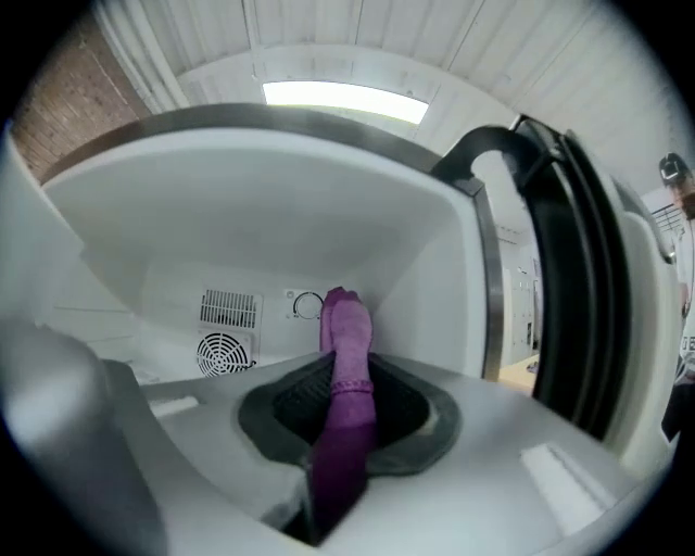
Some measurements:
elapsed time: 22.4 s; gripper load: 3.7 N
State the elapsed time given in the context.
The elapsed time is 22.4 s.
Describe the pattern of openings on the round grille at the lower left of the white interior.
It has curved black slots arranged in rings around its centre.
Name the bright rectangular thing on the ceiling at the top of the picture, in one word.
Light
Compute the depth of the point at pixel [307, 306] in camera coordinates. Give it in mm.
204 millimeters
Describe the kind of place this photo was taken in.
It was taken indoors, looking into an open white compartment under a white panelled ceiling.
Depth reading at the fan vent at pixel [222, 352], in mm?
173 millimeters
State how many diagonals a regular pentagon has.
A regular pentagon has five diagonals.
